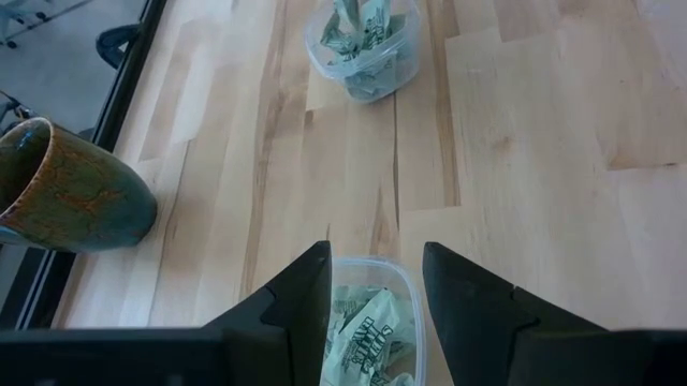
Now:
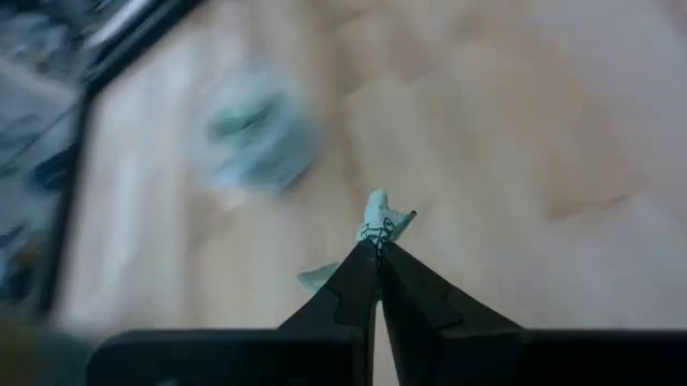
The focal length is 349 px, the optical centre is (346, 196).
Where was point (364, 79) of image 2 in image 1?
[470, 29]
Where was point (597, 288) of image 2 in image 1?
[636, 221]
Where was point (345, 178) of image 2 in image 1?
[435, 105]
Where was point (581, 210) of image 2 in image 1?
[638, 166]
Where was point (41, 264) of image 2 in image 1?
[103, 120]
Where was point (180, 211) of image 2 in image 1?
[261, 102]
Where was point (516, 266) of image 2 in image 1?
[574, 196]
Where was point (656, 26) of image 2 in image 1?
out of view
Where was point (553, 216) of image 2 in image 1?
[614, 166]
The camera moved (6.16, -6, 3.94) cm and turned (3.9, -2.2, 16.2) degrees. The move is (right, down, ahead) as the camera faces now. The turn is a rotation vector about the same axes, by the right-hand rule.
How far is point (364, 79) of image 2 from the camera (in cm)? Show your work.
Same point in image 1: (470, 29)
Lens distortion: small
With the camera's turn undone = (470, 29) rotated by (-3.9, 2.2, -16.2) degrees = (433, 26)
Shift in x = 433 - 364 = 69 px
Pixels from centre = 433 - 346 = 87 px
Depth = (focal length × move right - pixels from centre × move ahead) / shift = (349 × 6.16 - 87 × 3.94) / 69 = (2149.84 - 342.78) / 69 = 1807.06 / 69 = 26.2 cm
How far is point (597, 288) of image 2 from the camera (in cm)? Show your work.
Same point in image 1: (636, 221)
Lens distortion: small
With the camera's turn undone = (636, 221) rotated by (-3.9, 2.2, -16.2) degrees = (658, 159)
Shift in y = 159 - 288 = -129 px
Pixels from centre = 159 - 196 = -37 px
Depth = (focal length × move down - pixels from centre × move ahead) / shift = (349 × (-6) - (-37) × 3.94) / (-129) = (-2094 - (-145.78)) / (-129) = -1948.22 / (-129) = 15.1 cm
